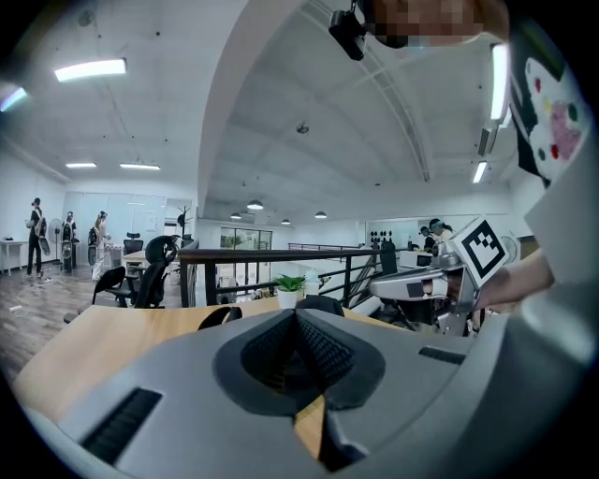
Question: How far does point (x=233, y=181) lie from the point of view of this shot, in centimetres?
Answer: Somewhere near 517.1 centimetres.

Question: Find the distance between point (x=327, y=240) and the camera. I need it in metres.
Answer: The camera is 6.843 metres from point (x=327, y=240).

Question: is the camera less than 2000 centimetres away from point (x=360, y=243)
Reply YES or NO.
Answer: YES.

